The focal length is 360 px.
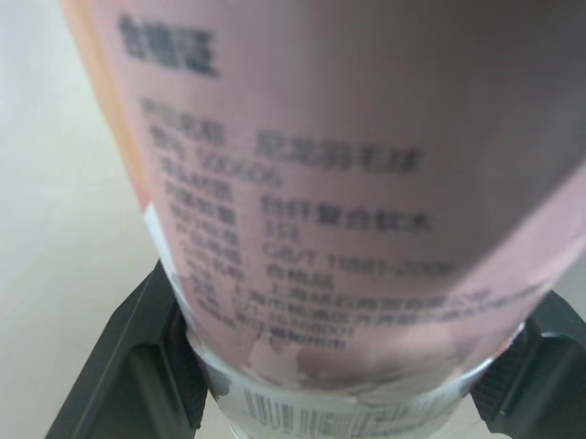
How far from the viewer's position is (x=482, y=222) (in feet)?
0.15

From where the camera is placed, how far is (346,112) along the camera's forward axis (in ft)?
0.12

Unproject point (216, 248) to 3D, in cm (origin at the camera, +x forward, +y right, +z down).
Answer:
(5.2, -1.1, 0.4)

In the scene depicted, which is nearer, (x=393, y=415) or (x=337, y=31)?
(x=337, y=31)

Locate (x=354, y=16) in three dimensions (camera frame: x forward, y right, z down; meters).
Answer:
(0.034, 0.006, -0.019)

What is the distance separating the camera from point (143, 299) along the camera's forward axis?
0.211 feet

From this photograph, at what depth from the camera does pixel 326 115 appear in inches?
1.52

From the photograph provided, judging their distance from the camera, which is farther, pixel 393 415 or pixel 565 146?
pixel 393 415

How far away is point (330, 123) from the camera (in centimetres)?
3.9

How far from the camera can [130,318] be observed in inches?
2.41

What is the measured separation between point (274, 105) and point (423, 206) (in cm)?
2.1

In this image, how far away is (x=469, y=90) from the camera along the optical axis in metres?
0.04

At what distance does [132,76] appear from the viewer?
4.3cm

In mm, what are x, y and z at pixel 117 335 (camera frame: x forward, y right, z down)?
(59, -29, 19)

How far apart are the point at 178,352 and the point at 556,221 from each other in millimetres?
61

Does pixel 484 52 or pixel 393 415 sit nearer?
pixel 484 52

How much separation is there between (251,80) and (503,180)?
0.03 m

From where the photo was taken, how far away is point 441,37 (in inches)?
1.37

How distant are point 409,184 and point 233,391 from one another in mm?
47

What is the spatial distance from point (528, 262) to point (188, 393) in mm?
60
